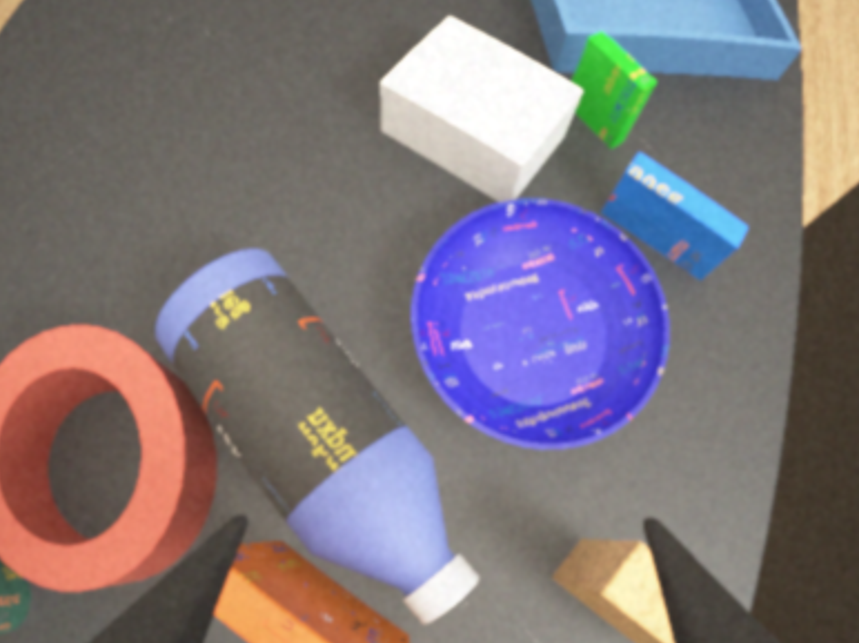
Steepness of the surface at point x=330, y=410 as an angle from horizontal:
20 degrees
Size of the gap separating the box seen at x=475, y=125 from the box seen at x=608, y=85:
0.02m
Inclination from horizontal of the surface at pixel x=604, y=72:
90 degrees
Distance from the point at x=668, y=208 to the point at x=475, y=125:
0.10m
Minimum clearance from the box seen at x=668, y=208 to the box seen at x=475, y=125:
0.04m
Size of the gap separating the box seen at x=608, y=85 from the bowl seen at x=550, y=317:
0.07m
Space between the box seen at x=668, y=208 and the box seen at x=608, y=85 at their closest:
0.03m
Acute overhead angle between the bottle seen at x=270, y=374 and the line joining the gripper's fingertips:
50 degrees
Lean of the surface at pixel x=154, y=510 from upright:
90 degrees
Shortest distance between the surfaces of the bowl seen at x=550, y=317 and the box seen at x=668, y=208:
0.02m
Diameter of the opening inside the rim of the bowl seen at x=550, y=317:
0.11m
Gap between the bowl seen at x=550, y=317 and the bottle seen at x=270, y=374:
0.02m
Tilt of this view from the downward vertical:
18 degrees
